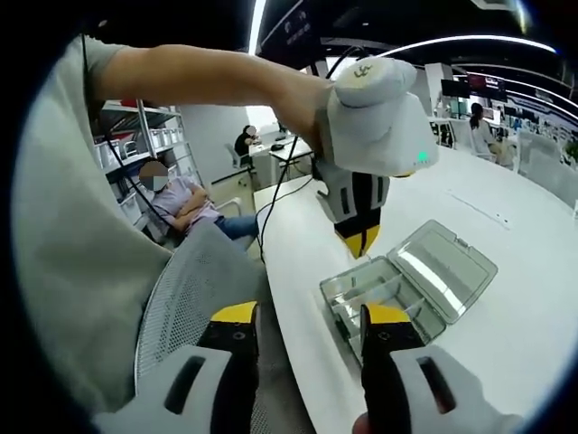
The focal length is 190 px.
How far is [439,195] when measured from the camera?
482 millimetres

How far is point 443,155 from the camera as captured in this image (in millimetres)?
812

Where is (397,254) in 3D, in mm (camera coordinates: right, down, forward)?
(157, 57, 287)

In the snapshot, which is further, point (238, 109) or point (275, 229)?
point (238, 109)

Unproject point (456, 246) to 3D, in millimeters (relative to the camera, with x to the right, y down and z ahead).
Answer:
(246, 42, 232)

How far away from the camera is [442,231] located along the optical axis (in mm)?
265

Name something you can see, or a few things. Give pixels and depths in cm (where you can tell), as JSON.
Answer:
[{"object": "grey mesh chair", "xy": [194, 289]}, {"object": "person", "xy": [181, 194], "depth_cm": 109.1}, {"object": "box", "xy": [379, 294], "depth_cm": 24.8}]

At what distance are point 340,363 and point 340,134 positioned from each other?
260 mm

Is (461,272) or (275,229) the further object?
(275,229)

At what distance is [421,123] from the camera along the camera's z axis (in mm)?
86

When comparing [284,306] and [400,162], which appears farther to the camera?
[284,306]

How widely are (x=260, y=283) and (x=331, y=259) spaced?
15.3 cm

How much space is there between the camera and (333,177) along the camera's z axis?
15.6 centimetres

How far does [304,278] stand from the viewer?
35.0cm

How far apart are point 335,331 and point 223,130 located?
4.29 meters

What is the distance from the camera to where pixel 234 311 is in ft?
0.30

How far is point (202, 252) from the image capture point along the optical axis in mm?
272

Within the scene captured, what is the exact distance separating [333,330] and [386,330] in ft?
0.68
